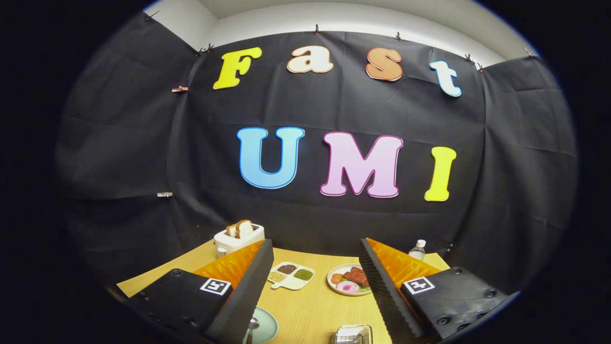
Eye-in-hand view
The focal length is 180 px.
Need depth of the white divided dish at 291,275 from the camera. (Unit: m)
0.570
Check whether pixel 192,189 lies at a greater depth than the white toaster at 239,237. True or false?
True.
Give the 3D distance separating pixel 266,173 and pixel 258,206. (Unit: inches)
8.0
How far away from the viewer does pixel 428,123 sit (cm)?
70.2
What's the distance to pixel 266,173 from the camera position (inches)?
33.7
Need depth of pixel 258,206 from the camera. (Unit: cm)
88.1
